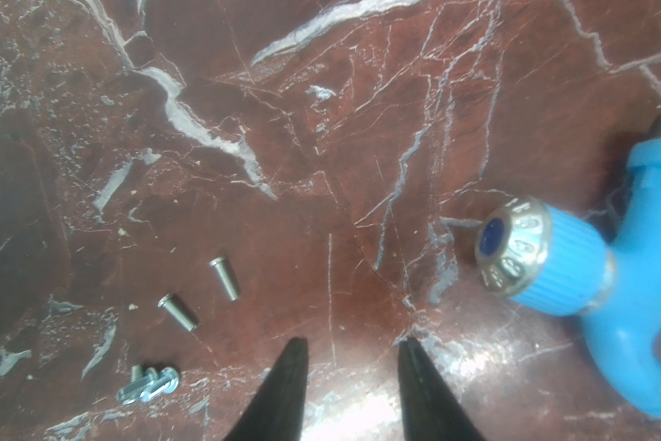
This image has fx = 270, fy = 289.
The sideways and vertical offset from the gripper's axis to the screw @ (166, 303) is 102 millimetres left and 27 millimetres down.
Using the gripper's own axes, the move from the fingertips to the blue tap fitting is 65 millimetres right, 29 millimetres up and 10 millimetres forward.
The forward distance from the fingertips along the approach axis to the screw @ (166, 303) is 45 millimetres.
